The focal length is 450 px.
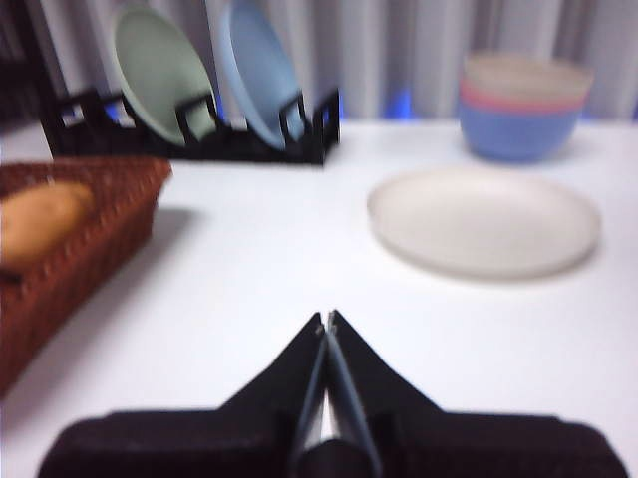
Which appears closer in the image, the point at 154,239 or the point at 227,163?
the point at 154,239

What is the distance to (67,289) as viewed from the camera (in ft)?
0.999

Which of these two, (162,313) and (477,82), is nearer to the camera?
(162,313)

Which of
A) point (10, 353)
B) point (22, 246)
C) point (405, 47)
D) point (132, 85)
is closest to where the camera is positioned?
point (10, 353)

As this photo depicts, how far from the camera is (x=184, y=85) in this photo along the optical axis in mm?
681

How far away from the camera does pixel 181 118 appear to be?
604 millimetres

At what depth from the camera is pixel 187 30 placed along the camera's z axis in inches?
30.22

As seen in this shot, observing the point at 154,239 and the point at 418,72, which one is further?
the point at 418,72

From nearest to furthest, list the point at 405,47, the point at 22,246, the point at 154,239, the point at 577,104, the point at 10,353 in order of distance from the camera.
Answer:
the point at 10,353 → the point at 22,246 → the point at 154,239 → the point at 577,104 → the point at 405,47

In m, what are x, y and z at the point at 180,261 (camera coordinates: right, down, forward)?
(-0.129, 0.021, 0.397)

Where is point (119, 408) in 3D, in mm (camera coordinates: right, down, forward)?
(-119, 98, 259)

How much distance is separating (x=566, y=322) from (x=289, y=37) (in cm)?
62.8

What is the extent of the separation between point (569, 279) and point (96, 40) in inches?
33.04

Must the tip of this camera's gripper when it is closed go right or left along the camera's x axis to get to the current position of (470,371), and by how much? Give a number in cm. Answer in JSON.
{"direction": "right", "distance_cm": 8.5}

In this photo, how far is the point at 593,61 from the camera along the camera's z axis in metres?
0.702

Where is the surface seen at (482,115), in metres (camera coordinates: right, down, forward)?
(0.184, -0.145, 0.533)

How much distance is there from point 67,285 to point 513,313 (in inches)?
12.05

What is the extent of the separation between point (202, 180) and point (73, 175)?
157mm

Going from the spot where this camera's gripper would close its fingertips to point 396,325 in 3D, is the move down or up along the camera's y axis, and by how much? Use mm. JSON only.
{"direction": "down", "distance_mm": 31}

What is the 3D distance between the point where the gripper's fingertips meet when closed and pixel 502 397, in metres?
0.175

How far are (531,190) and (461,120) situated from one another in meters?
0.170

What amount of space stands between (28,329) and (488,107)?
0.489m

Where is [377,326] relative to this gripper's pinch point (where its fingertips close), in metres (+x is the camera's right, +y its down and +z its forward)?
(0.034, 0.032, 0.188)

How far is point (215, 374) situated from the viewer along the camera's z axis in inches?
10.98

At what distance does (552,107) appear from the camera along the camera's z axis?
49.8 cm

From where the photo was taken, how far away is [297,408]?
7.9cm

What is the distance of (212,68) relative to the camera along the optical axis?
0.786 metres
